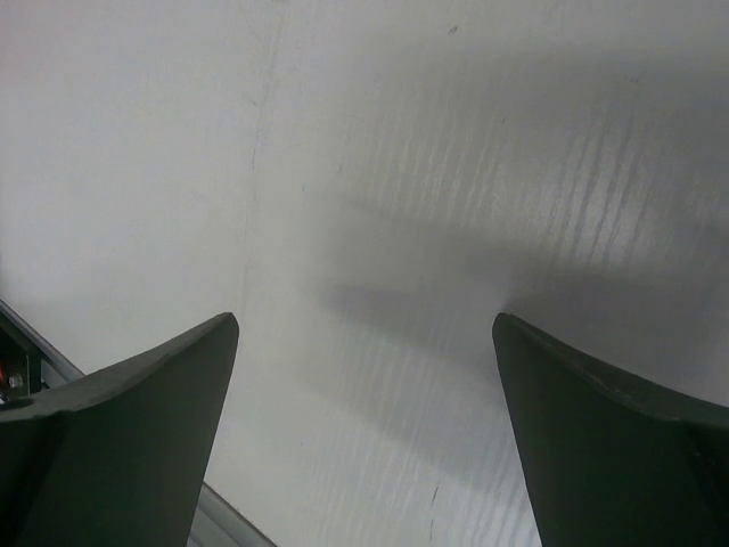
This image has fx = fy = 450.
1. Seen from the camera, which is farther off, the point at [158, 288] or the point at [41, 437]?
point at [158, 288]
2. Seen from the camera, which is farther off, the point at [319, 147] or the point at [698, 168]?
point at [319, 147]
3. Is the point at [306, 40] at less than 5 inches from the camera? True or false?
false
4. Find the distance between the point at [388, 304] and the camera. (in inches)
7.1
5. Looking at this photo, what's the depth of the point at [391, 462] (inches)?
7.5
